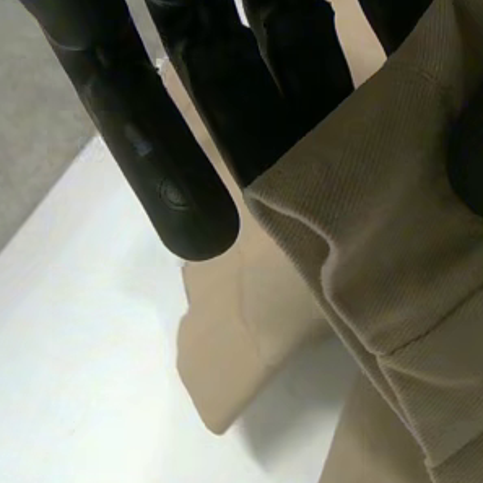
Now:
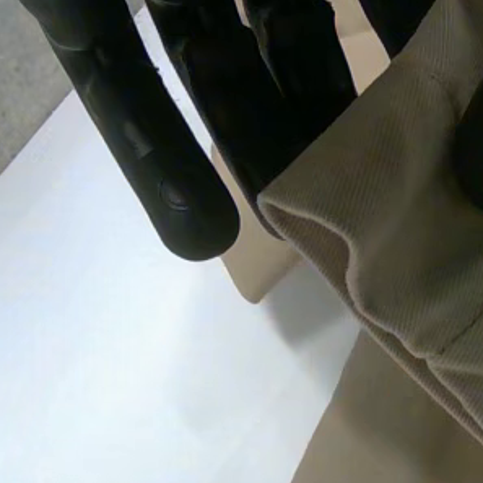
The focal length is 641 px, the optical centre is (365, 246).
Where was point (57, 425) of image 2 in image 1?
out of view
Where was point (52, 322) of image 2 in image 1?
[28, 439]
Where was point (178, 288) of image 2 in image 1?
[152, 404]
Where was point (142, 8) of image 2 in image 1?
hidden
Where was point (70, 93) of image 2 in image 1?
[51, 191]
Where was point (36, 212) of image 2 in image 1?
[16, 316]
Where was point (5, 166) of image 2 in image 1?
out of view
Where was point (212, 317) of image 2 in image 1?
[185, 437]
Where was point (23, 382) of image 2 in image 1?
out of view
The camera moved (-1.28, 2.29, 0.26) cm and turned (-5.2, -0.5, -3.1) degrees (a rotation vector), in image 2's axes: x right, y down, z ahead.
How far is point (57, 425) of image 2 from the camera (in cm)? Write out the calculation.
Same point in image 1: out of view, so can't triangulate
Depth by eye ≈ 31.6 cm
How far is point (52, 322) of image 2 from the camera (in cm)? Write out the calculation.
Same point in image 1: (28, 439)
Lens distortion: small
With the camera's turn undone = (28, 439) rotated by (5.2, 0.5, 3.1) degrees = (34, 359)
Shift in y = 359 − 322 = 37 px
Pixels from centre = 359 − 246 = 113 px
Depth = (focal length × move down − pixels from centre × move ahead) ÷ shift = (641 × 2.29 − 113 × 0.26) ÷ 37 = (1467.89 − 29.38) ÷ 37 = 1438.51 ÷ 37 = 38.9 cm
